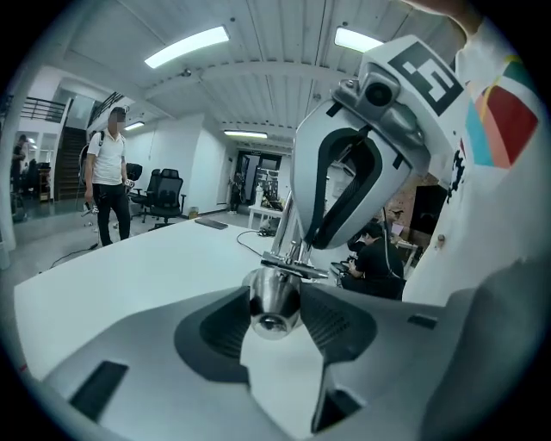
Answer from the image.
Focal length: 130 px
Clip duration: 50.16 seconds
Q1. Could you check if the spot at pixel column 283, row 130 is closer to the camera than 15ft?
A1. Yes.

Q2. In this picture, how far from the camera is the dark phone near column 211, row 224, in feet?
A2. 1.9ft.

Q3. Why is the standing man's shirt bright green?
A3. It isn't green; the standing man's shirt is white.

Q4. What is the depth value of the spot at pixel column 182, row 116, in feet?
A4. 7.8ft.

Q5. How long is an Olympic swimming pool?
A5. 50 metres

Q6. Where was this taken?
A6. It was taken indoors, in a workshop or office-like room with strip lights on the ceiling.

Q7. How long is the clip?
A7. 50.16 seconds

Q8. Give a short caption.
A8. A fisheye view of two grippers meeting at a metal part, with people in the background.

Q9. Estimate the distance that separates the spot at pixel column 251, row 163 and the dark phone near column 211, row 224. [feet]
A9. 14.4ft.

